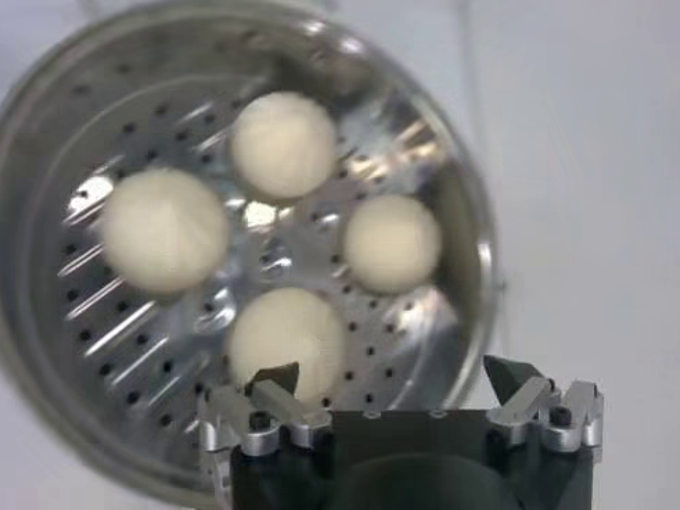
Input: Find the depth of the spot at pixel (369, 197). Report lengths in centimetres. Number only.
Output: 35.6
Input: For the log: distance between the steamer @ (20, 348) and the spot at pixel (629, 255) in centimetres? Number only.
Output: 46.6
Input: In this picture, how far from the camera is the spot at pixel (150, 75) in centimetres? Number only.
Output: 31.1
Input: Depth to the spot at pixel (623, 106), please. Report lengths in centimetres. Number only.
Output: 44.1
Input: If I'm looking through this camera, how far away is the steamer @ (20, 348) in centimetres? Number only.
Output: 22.2
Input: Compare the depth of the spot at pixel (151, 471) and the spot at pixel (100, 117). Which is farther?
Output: spot at pixel (100, 117)
